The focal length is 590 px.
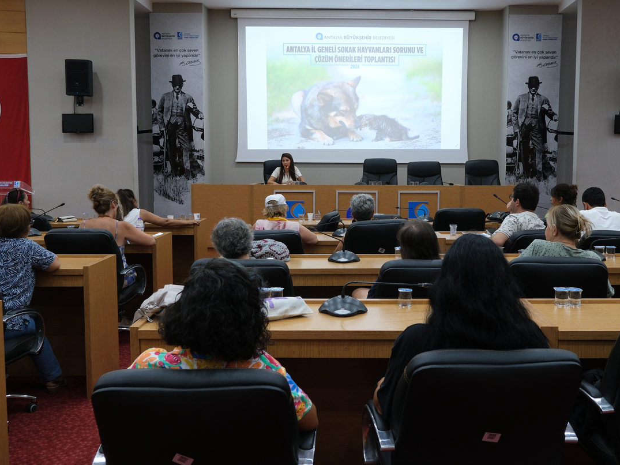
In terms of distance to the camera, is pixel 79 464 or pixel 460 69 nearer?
pixel 79 464

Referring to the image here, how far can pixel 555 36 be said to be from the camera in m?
8.33

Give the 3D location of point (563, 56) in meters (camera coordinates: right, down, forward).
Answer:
(3.73, -2.58, 8.42)

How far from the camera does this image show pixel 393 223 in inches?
153

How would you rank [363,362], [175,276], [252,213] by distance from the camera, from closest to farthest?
[363,362] < [175,276] < [252,213]

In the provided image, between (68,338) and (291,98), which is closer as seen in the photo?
(68,338)

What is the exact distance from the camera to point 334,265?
10.3ft

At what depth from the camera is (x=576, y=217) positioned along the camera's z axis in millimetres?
2795

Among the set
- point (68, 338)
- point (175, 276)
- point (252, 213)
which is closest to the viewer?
point (68, 338)

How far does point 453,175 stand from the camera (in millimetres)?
8820

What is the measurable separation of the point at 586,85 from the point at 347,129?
335cm

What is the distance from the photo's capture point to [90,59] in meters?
7.84

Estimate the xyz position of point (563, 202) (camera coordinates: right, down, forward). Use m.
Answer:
(1.95, -0.23, 4.41)

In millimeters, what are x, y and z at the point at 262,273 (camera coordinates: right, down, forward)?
(-203, 175, 2560)

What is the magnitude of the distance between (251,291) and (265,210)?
3.18m

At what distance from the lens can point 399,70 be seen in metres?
8.62

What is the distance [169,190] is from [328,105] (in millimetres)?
2648

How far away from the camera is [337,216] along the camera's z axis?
4872 millimetres

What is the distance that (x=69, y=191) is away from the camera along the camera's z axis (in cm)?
800

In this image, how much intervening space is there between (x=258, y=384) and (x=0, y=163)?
804 centimetres

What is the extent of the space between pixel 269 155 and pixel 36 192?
10.3 ft

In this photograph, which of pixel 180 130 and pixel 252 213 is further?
pixel 180 130

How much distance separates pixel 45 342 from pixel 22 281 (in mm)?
385
